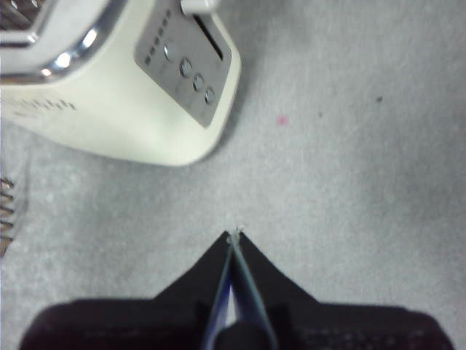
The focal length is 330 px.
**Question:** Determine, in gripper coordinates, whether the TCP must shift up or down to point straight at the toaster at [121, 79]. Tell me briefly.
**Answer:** You'd move up.

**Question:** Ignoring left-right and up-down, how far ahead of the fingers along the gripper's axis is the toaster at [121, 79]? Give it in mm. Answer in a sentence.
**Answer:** In the pointing direction, the distance still to close between the jaws and the toaster at [121, 79] is 100 mm.

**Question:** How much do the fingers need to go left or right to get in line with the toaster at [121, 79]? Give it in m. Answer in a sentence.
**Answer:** Measured sideways from the fingers, the position of the toaster at [121, 79] is 0.073 m to the left.

